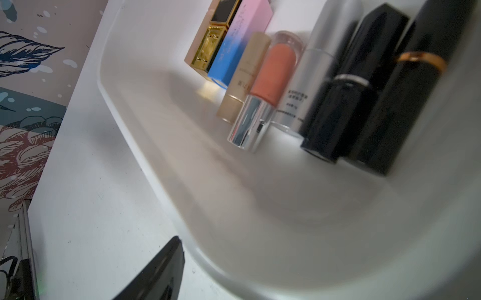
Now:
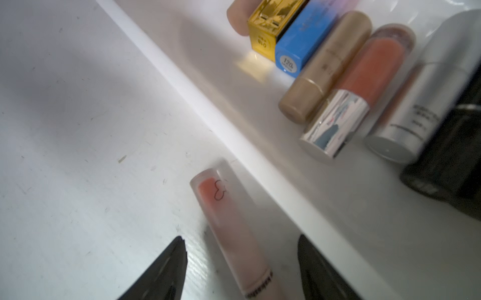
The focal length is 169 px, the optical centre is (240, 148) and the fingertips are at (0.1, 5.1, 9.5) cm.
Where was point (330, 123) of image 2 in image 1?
[241, 124]
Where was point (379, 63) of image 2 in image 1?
[270, 67]
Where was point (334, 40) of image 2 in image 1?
[243, 60]
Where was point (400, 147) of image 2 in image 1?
[285, 128]
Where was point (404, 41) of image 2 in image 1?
[289, 42]
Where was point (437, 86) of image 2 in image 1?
[309, 70]
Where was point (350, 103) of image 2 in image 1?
[255, 104]
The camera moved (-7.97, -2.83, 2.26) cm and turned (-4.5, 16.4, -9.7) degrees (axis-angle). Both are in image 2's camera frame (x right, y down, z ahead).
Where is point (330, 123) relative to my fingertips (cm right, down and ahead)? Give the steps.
Match in image 1: (241, 124)
Lens distortion: small
Corrected for the turn = (241, 124) rotated by (4.5, -16.4, 9.7) degrees = (197, 105)
Parallax in x = 197 − 330 = -133 px
Pixels from centre = 197 − 240 = -43 px
Depth = (focal length × move right − pixels from centre × move ahead) ÷ parallax = (169 × (-7.97) − (-43) × 2.26) ÷ (-133) = (-1346.93 − (-97.18)) ÷ (-133) = -1249.75 ÷ (-133) = 9.4 cm
Right of the camera = (x − centre x) × depth ÷ focal length = (330 − 240) × 9.4 ÷ 169 = 5.0 cm
Down from the camera = (y − centre y) × depth ÷ focal length = (123 − 148) × 9.4 ÷ 169 = -1.4 cm
From the fingertips = (right, down, depth) − fingertips = (5.0, -1.4, 9.4) − (0.1, 5.1, 9.5) = (4.9, -6.5, -0.1) cm
If I closed now, would that point be between the fingertips? no
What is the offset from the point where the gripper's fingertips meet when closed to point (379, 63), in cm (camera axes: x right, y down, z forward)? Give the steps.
Match in image 1: (270, 67)
Lens distortion: small
Corrected for the turn = (270, 67) rotated by (4.5, -16.4, 9.7) degrees = (236, 54)
Parallax in x = 236 − 379 = -143 px
Pixels from centre = 236 − 240 = -4 px
Depth = (focal length × move right − pixels from centre × move ahead) ÷ parallax = (169 × (-7.97) − (-4) × 2.26) ÷ (-143) = (-1346.93 − (-9.04)) ÷ (-143) = -1337.89 ÷ (-143) = 9.4 cm
Right of the camera ≈ 7.7 cm
Down from the camera ≈ -4.4 cm
From the fingertips = (right, down, depth) − fingertips = (7.7, -4.4, 9.4) − (0.1, 5.1, 9.5) = (7.6, -9.5, -0.1) cm
If I closed now, would that point be between the fingertips? no
